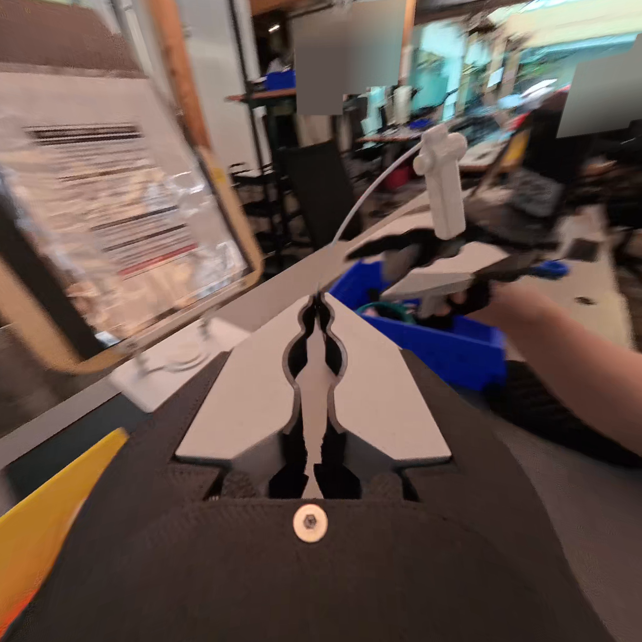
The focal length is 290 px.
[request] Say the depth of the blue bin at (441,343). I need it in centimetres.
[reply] approx. 42.3 centimeters
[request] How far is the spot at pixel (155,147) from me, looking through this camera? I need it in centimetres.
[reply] approx. 40.2 centimeters
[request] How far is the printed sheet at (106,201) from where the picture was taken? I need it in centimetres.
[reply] approx. 35.9 centimeters
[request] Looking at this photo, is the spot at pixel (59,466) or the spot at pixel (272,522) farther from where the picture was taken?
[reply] the spot at pixel (59,466)
